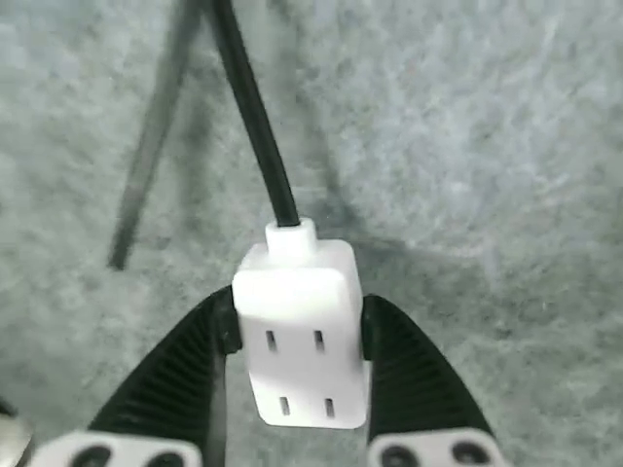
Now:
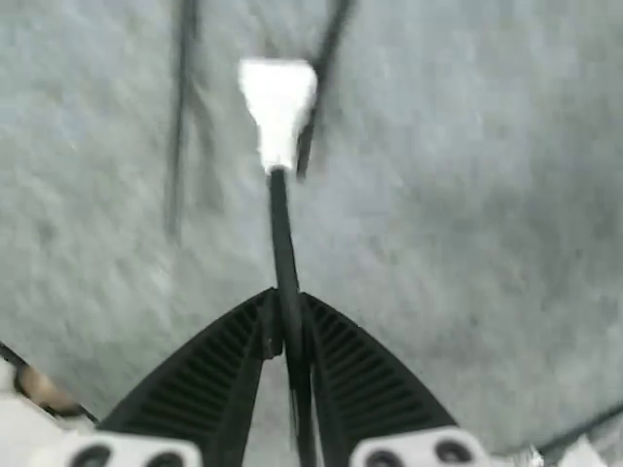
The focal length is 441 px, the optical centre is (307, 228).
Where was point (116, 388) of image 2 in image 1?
[59, 410]
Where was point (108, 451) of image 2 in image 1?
on the gripper
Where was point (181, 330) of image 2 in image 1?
hidden
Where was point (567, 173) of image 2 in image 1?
out of view
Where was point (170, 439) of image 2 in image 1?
on the gripper
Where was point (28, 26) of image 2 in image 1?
out of view
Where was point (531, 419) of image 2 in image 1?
out of view
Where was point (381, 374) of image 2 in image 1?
on the gripper
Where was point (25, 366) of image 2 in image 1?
out of view
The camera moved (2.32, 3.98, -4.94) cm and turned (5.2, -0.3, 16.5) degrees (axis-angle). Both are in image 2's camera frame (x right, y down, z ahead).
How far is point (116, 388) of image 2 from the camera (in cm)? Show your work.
Match in image 1: (59, 410)
Lens distortion: small
Corrected for the turn = (59, 410) rotated by (-5.2, 0.3, -16.5) degrees = (120, 525)
Shift in y = 525 - 388 = 137 px
Pixels from centre = 525 - 228 = 297 px
Depth = (focal length * move down - pixels from centre * move ahead) / shift = (441 * 3.98 - 297 * (-4.94)) / 137 = (1755.18 - (-1467.18)) / 137 = 3222.36 / 137 = 23.5 cm
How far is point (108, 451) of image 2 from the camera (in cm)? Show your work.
Match in image 1: it moves with the camera, so can't triangulate
Depth ~ 7.3 cm
